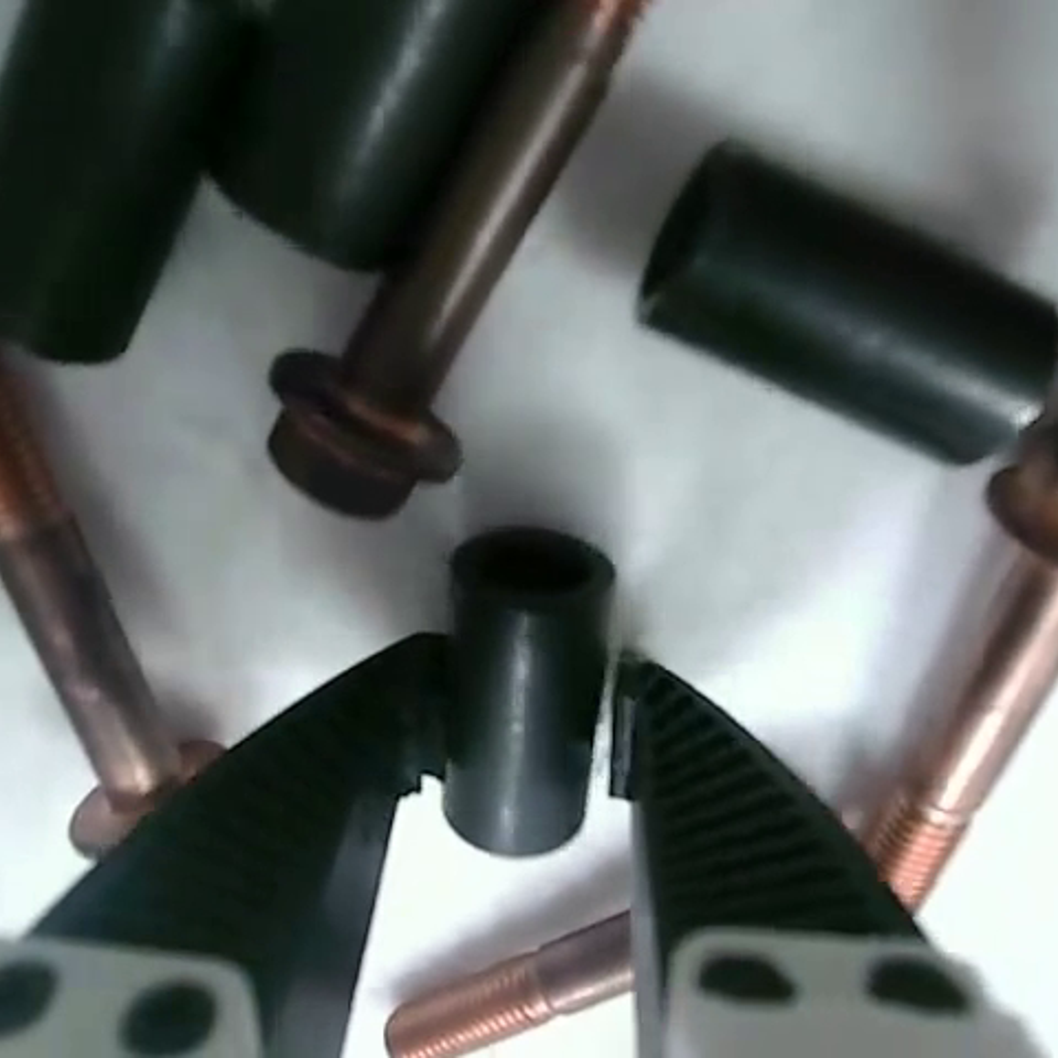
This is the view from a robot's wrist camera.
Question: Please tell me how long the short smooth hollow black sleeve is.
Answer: 4.2 centimetres

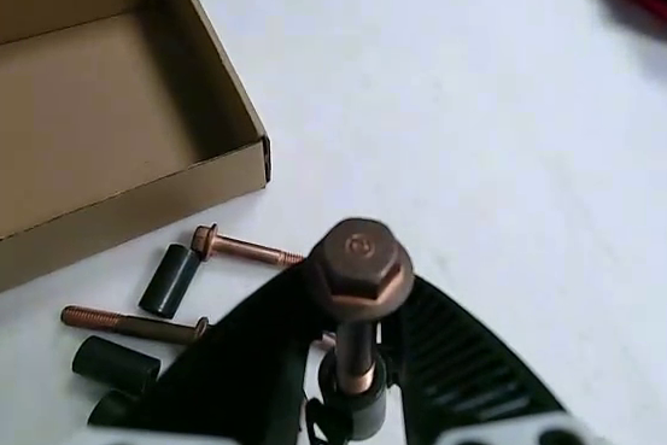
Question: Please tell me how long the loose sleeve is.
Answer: 3.6 centimetres

